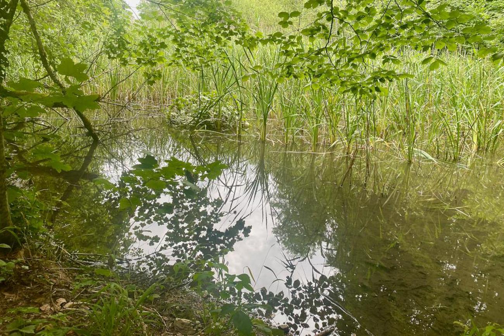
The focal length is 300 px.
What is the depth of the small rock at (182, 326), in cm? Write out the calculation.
Endpoints: (171, 326), (196, 331)
Actual span ≈ 8.3 cm
Span in the image = √((196 - 171)² + (331 - 326)²) = 25 px
Distance = focal length × actual span / span in the image = 300 × 8.3 / 25 = 99.6 cm
